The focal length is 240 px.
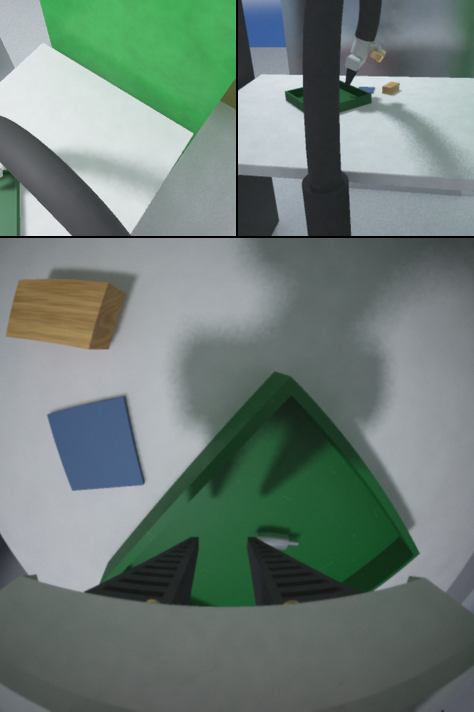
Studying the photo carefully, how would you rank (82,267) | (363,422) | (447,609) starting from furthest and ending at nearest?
1. (363,422)
2. (82,267)
3. (447,609)

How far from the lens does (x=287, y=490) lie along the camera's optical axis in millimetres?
162

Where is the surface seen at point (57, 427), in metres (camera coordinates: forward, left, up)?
(0.125, 0.116, 0.032)

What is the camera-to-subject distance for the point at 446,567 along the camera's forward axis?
26.5cm

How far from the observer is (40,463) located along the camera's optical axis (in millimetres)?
138

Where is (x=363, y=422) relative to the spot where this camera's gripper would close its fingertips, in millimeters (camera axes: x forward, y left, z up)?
(13, -94, 73)

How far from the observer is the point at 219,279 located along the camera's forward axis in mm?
100

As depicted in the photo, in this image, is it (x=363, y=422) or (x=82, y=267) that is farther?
(x=363, y=422)

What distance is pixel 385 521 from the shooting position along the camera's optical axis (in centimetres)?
18.7

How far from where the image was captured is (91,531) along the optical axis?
0.171 m

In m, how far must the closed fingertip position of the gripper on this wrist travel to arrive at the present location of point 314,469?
0.076

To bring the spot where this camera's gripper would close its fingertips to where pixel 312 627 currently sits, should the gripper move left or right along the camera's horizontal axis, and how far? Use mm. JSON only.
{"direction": "right", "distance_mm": 23}

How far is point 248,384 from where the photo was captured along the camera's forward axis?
13.0 cm

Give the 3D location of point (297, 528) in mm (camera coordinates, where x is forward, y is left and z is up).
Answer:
(180, -47, -41)

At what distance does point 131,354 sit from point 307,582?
13.9 centimetres

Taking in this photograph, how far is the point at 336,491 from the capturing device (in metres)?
0.166

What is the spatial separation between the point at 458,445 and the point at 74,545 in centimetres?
36.9

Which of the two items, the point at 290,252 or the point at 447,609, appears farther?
the point at 290,252

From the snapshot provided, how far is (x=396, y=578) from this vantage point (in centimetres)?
24.7

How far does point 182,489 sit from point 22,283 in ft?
0.505

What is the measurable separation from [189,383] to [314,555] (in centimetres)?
16.8

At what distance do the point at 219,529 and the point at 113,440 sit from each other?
0.097m

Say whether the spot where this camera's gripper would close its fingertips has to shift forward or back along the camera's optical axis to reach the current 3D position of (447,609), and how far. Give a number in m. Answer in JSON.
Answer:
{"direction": "back", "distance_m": 0.099}

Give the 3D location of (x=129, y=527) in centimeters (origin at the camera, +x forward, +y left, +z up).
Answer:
(17.1, 8.2, -4.1)

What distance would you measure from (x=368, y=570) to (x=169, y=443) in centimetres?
21.9

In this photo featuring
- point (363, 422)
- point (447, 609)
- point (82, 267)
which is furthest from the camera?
point (363, 422)
